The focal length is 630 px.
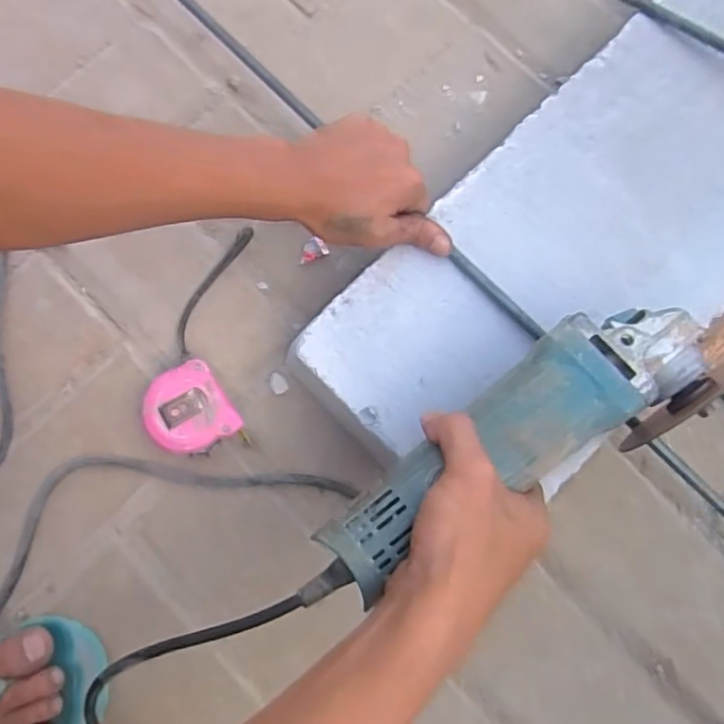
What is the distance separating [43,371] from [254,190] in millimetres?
241

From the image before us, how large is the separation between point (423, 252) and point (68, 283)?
0.28 meters

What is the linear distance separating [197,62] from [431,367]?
336 mm

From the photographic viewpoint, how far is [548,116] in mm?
475

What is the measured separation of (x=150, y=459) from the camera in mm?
466

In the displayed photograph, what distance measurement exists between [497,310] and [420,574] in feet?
0.67

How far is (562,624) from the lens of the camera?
48.7 cm

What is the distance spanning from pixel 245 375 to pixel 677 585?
0.36 m

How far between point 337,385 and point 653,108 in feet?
1.02

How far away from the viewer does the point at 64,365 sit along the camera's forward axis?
0.47 meters

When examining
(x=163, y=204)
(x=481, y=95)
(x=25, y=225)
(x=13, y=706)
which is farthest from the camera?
(x=481, y=95)

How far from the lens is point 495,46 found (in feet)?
1.85

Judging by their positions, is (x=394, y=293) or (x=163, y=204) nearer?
(x=163, y=204)

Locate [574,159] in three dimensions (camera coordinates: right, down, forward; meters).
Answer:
(0.149, -0.145, 0.473)

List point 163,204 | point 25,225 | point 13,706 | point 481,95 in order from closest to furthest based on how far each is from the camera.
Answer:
point 25,225 < point 163,204 < point 13,706 < point 481,95

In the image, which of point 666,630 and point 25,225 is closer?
point 25,225

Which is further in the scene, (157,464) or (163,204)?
(157,464)

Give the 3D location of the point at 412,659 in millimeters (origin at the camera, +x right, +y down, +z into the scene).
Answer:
(20, 130, 280)

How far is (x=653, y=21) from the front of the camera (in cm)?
49.9

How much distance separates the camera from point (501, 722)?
1.534ft

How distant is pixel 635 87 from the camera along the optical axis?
491mm

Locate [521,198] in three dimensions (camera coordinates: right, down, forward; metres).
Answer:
(0.110, -0.116, 0.463)

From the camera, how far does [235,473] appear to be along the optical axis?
18.56 inches
